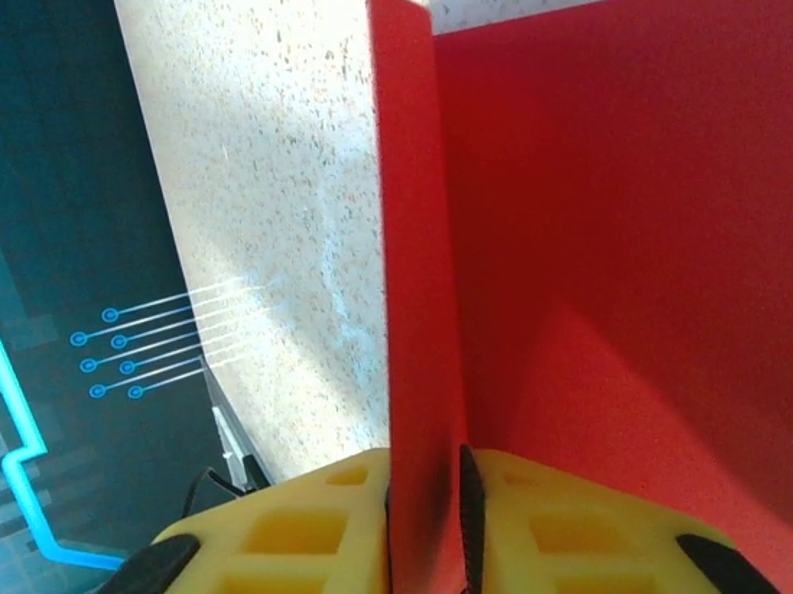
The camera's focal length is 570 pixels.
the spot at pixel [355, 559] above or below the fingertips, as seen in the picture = below
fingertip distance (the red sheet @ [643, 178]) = 5.8 cm
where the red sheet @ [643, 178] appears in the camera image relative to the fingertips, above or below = above
